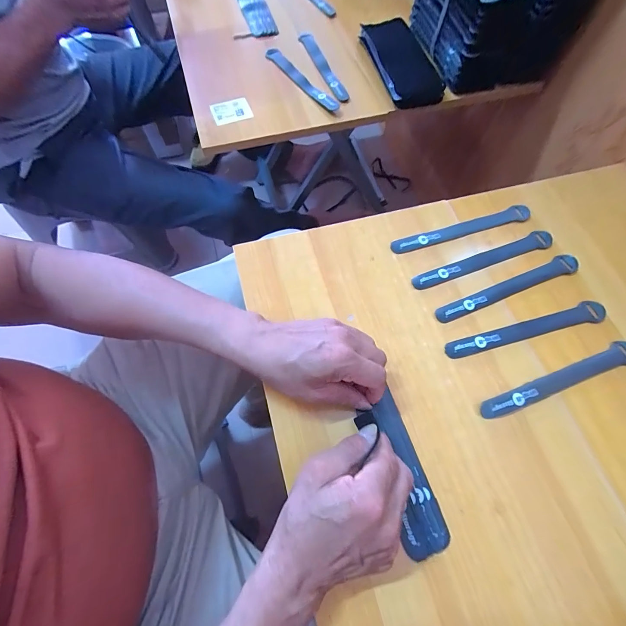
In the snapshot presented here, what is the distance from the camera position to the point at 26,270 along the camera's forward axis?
284mm

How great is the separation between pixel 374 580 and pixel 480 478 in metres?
0.133

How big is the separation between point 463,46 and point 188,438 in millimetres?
710

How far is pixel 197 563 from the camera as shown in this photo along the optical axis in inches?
14.32

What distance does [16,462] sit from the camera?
0.224 metres

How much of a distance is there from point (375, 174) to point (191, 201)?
75.3 centimetres

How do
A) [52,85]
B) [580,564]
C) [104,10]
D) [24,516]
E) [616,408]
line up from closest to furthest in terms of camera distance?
[24,516]
[580,564]
[616,408]
[104,10]
[52,85]

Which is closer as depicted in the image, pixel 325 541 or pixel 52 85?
pixel 325 541

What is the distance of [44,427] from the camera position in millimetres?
253

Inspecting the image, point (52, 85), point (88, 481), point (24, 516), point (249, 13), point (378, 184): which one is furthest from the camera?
point (378, 184)

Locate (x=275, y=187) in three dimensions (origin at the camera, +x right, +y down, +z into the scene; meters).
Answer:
(-0.132, -0.441, 1.146)

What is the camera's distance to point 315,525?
0.239 meters

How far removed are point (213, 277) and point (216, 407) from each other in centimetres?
17.9

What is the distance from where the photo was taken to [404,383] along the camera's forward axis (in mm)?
349

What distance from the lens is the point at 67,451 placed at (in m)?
0.254

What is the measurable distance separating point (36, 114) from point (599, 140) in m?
0.924

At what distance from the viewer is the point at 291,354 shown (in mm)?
290

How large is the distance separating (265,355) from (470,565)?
257 millimetres

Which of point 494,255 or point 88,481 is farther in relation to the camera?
point 494,255

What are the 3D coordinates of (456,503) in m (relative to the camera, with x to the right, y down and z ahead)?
(0.133, 0.177, 0.306)

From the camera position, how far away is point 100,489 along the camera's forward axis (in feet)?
0.849

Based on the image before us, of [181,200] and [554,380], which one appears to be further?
[181,200]

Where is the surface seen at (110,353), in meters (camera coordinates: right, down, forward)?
(-0.249, 0.050, 0.404)
